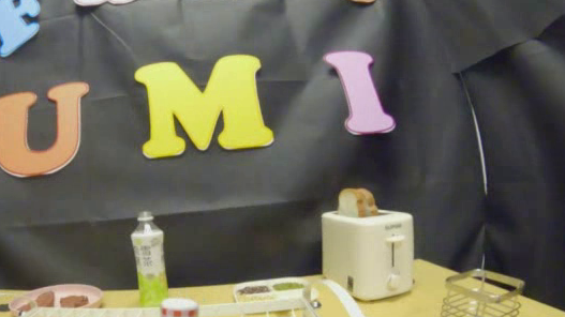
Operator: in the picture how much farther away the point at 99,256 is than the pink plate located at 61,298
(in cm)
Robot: 19.3 cm
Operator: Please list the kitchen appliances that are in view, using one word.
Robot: Toaster
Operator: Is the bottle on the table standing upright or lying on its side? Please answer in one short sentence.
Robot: The bottle is standing upright.
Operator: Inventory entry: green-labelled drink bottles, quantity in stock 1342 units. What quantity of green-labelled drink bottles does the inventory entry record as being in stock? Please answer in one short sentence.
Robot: The inventory entry records 1342 units in stock.
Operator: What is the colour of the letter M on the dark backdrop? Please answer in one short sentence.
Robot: The letter M is yellow.
